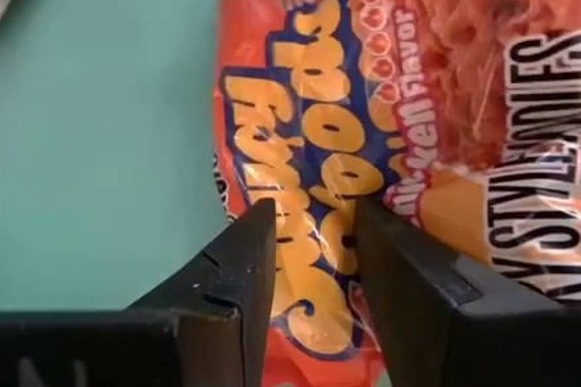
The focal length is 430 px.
Lining my fingers up with the yellow Maruchan noodle packet takes a sideways move of 2.2 cm right.
